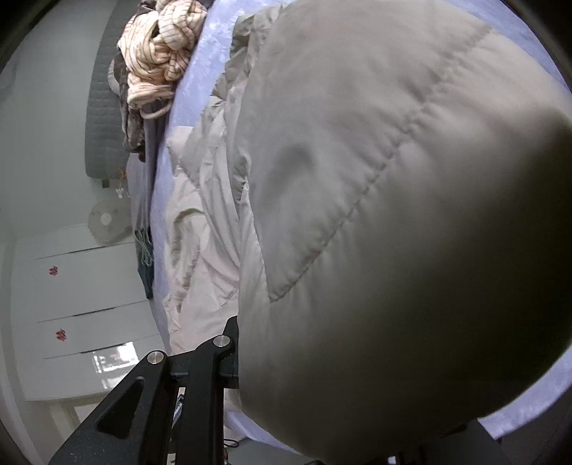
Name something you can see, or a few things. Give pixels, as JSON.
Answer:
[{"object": "white drawer cabinet", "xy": [82, 311]}, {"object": "grey quilted headboard", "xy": [104, 118]}]

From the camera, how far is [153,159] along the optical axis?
2.201 feet

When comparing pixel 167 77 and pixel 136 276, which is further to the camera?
pixel 136 276

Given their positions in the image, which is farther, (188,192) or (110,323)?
(110,323)

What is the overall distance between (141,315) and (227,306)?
216.9 cm

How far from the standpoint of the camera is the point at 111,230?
185.1cm

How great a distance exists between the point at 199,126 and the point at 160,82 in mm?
551

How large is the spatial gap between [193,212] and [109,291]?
2.240 meters

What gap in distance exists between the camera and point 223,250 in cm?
14.1

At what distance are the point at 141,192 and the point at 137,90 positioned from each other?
0.556 meters

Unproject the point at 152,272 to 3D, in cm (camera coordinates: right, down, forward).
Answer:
(-60.8, 13.7, 91.8)

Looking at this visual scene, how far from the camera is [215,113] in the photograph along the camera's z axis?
159 mm

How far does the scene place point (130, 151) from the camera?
1.988 feet

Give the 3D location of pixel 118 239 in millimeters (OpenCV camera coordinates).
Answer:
(-1811, -51, 1978)

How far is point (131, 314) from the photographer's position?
1.686 metres

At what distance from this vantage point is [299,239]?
0.217 ft

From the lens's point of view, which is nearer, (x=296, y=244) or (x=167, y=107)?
(x=296, y=244)

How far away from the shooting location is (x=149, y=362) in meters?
0.063
